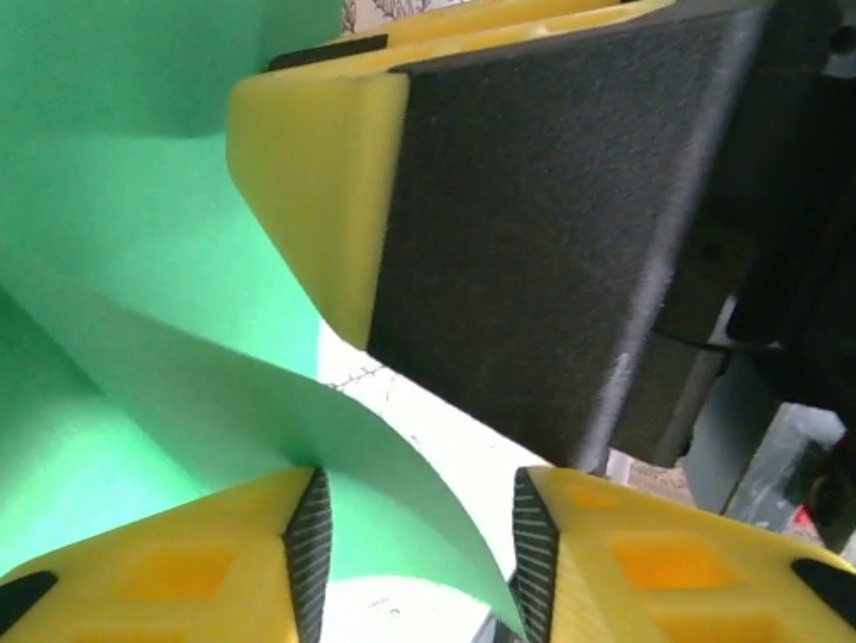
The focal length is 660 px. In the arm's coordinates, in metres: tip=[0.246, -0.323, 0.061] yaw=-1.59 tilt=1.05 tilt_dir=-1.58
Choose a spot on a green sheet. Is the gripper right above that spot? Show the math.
Green sheet: pixel (70, 4)
Spot straight below the gripper: (390, 480)
Gap right in the picture ~ -0.007 m
Gap up in the picture ~ 0.065 m
Picture right, in the arm's axes = (cos(yaw), sin(yaw)) = (cos(-1.59), sin(-1.59)) = (-0.019, -1.000)
Picture up, in the arm's axes = (-sin(yaw), cos(yaw)) = (1.000, -0.019)
Move = gap right * picture right + gap up * picture up = -0.007 * (-0.019, -1.000) + 0.065 * (1.000, -0.019) = (0.065, 0.006) m
Goal = tip + move = (0.246, -0.323) + (0.065, 0.006) = (0.311, -0.317) m
Distance to move = sqrt(0.065**2 + 0.006**2) = 0.065 m
Lined up (within 0.02 m)? 0.065 >= 0.02, so no
